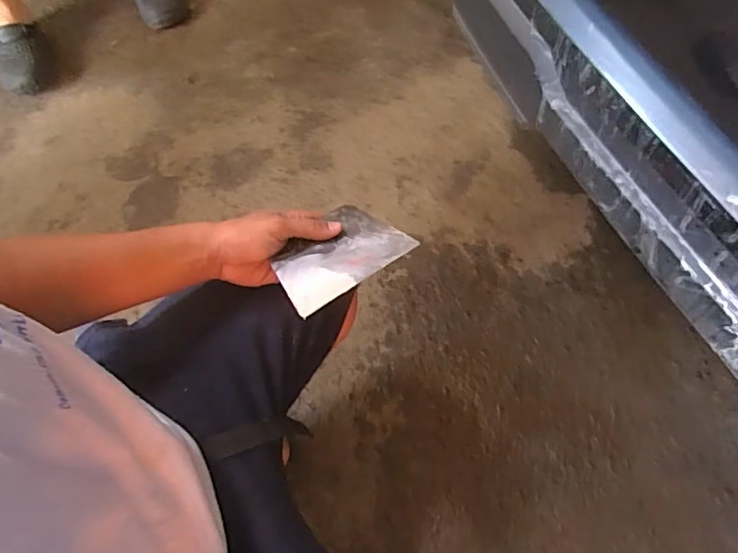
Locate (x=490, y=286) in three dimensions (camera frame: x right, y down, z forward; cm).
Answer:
(22.9, 1.9, 101.5)

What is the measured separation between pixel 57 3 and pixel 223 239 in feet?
4.26

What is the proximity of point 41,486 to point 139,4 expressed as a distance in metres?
1.36

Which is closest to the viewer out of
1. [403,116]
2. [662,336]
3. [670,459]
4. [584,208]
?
[670,459]

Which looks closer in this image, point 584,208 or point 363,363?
point 363,363

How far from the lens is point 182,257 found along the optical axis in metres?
0.54

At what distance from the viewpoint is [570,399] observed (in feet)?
2.98

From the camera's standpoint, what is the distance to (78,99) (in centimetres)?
125.1

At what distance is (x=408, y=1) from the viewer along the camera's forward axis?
1.37 metres

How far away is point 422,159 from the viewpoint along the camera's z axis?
45.20 inches

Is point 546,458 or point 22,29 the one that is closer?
point 546,458

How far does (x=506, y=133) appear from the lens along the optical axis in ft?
3.82

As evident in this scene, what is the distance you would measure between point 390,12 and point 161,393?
117.3 centimetres

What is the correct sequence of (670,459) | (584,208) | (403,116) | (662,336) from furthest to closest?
(403,116) > (584,208) > (662,336) > (670,459)

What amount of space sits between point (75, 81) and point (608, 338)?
51.55 inches

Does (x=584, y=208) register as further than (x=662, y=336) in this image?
Yes

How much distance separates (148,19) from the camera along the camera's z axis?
1336mm

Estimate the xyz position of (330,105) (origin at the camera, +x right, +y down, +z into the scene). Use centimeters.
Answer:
(-8.8, -38.9, 122.1)

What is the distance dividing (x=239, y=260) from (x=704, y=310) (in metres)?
0.43

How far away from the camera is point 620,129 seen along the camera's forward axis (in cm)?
46.0

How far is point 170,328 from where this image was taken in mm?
595

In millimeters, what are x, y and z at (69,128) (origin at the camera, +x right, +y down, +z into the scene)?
(-678, -334, 1214)

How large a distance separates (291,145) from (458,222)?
40.2 cm
